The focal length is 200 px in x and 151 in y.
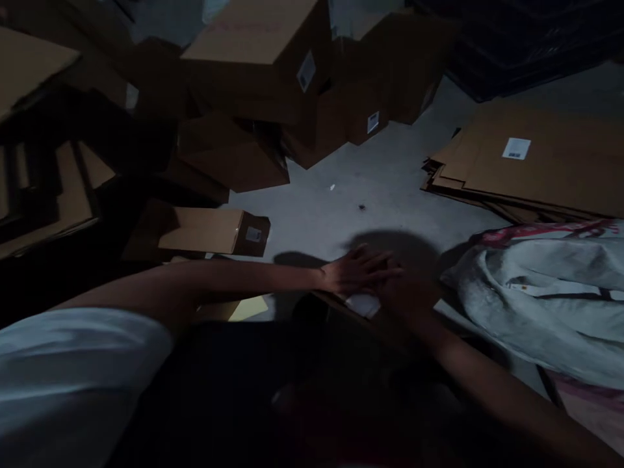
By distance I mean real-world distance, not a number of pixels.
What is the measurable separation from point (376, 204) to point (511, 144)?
398mm

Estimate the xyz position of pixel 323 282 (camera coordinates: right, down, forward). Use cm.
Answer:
(2.5, 13.0, 40.8)

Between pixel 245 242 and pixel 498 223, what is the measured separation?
751 mm

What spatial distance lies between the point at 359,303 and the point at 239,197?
0.654m

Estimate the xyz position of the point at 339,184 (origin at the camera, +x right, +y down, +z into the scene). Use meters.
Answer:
(0.097, -0.233, 0.714)

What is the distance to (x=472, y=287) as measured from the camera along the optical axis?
0.338 m

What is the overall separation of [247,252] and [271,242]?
117 millimetres

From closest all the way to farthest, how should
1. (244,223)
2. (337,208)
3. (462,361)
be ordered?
(462,361) → (244,223) → (337,208)

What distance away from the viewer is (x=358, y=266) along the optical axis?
1.406 feet

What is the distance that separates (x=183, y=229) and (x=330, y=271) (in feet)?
1.328

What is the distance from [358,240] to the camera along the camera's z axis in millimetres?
636

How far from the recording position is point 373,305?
0.414 metres

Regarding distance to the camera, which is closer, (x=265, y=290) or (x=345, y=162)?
(x=265, y=290)

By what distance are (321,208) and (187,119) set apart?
1.614 ft

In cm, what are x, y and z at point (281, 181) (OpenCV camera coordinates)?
(-10.7, -25.1, 74.2)

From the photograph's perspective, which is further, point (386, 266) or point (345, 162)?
point (345, 162)

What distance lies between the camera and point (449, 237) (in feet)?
1.899

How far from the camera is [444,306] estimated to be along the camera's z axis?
535 mm

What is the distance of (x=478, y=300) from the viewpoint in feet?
1.078

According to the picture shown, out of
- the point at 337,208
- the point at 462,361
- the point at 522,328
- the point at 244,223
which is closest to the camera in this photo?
the point at 462,361

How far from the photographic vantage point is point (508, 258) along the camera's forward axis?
0.292 meters

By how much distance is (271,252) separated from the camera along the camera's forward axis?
2.342 ft
